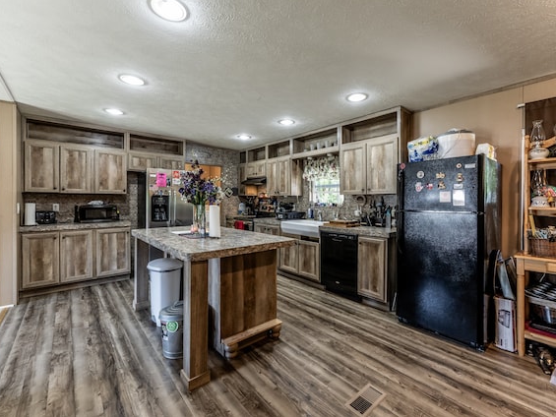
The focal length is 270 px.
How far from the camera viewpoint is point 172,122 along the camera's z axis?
412 centimetres

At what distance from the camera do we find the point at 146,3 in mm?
1648

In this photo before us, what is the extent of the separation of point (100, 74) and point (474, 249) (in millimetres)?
3724

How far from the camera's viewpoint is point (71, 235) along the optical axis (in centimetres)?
400

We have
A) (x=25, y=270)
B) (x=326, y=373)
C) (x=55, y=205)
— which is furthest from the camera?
(x=55, y=205)

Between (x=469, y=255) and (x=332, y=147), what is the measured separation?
2486 millimetres

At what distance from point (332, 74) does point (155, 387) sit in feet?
9.53

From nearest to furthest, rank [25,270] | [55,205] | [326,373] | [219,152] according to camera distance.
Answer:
[326,373]
[25,270]
[55,205]
[219,152]

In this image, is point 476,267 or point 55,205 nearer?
point 476,267

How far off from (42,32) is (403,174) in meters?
3.22

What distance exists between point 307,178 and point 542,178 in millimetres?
3169

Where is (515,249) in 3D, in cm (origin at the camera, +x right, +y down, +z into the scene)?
(244, 42, 268)

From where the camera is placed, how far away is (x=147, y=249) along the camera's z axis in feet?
10.6

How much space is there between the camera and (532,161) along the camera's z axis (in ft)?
7.52

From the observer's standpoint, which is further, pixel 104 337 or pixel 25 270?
pixel 25 270

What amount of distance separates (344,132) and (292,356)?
3.09 meters

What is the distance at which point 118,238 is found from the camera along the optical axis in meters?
4.36

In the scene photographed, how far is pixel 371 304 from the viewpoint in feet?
10.9

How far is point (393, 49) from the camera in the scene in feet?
6.83

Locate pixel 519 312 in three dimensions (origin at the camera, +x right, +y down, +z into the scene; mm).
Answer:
(2066, 886, 2227)

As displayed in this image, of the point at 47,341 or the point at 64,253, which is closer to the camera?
the point at 47,341

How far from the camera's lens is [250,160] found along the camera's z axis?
6.03 meters

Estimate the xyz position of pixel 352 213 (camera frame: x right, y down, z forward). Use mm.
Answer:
(1192, 83, 4216)
